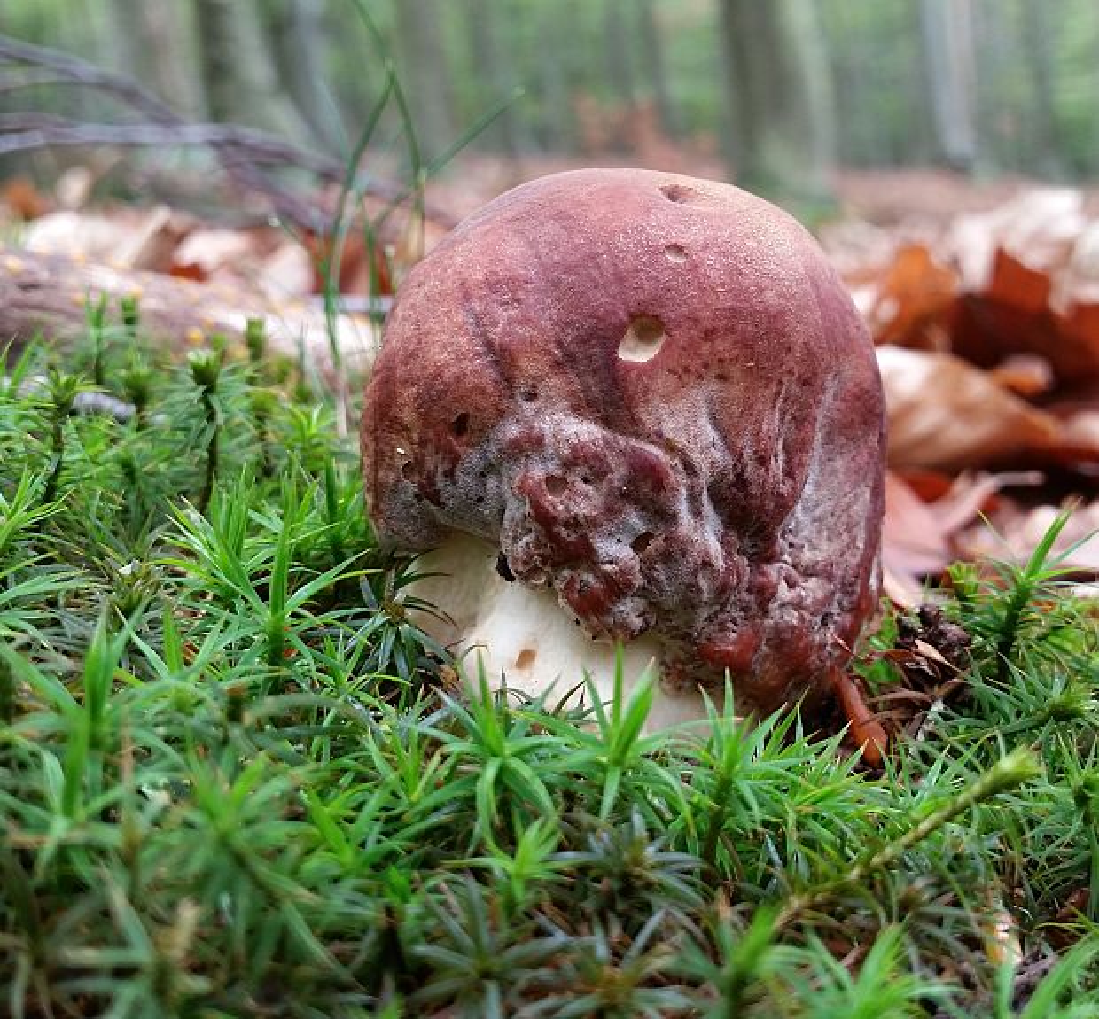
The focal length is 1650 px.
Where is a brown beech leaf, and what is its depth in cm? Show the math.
Position in the image: (956, 413)
Opposite edges: (885, 388), (1055, 445)
Size in the image = sqrt((1055 - 885)**2 + (445 - 388)**2) = 179 px
True size ~ 4.3 cm
Distance from the camera = focal length * true size / size in the image = 1650 * 4.3 / 179 = 39.6 cm
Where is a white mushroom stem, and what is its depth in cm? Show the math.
Position in the image: (530, 635)
Opposite edges: (417, 571), (697, 720)
Size in the image = sqrt((697 - 417)**2 + (720 - 571)**2) = 317 px
True size ~ 4.6 cm
Distance from the camera = focal length * true size / size in the image = 1650 * 4.6 / 317 = 23.9 cm
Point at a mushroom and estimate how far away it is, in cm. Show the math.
Position in the image: (633, 442)
Opposite edges: (474, 218), (819, 702)
Size in the image = sqrt((819 - 474)**2 + (702 - 218)**2) = 594 px
True size ~ 8.4 cm
Distance from the camera = focal length * true size / size in the image = 1650 * 8.4 / 594 = 23.3 cm
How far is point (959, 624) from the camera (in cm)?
26.7
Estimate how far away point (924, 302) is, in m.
0.441
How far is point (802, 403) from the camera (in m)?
0.235
